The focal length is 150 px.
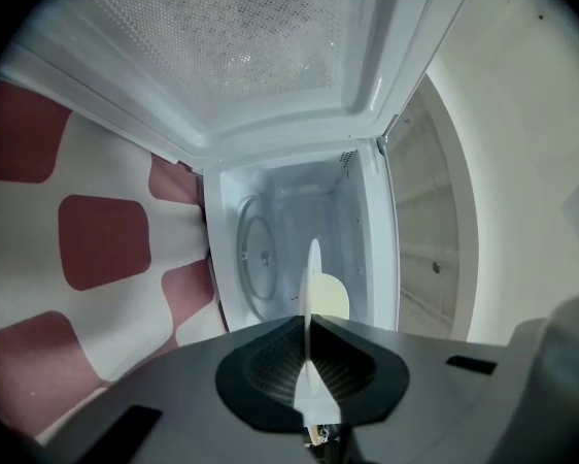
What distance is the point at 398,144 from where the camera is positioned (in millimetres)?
2750

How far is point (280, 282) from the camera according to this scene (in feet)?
1.272

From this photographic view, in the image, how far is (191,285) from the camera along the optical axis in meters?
0.172

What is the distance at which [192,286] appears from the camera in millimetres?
173

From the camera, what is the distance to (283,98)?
0.105 metres

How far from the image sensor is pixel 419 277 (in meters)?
2.603

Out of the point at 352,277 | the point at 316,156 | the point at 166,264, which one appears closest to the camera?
the point at 166,264

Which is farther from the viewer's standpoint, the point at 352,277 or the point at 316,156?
the point at 352,277

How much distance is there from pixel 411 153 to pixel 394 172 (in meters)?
0.775

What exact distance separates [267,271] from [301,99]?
28.3 centimetres

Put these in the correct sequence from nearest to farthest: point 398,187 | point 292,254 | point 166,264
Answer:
point 166,264, point 292,254, point 398,187

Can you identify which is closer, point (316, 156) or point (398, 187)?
point (316, 156)

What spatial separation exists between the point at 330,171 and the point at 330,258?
0.247 metres

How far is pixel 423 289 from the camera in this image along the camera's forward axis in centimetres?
244.9

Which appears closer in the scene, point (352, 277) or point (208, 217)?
point (208, 217)

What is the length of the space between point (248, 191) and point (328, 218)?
23.2 cm

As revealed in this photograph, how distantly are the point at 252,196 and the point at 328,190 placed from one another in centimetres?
19.8

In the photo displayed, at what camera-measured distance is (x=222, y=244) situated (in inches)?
7.56

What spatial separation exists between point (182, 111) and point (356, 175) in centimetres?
19.4

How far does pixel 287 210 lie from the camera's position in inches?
17.04

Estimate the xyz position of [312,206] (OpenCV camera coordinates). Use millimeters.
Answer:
(63, -69, 419)

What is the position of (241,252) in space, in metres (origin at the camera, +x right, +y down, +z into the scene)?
(-0.067, 0.028, 0.212)

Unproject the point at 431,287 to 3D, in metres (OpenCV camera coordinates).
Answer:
(2.744, 1.067, 2.236)
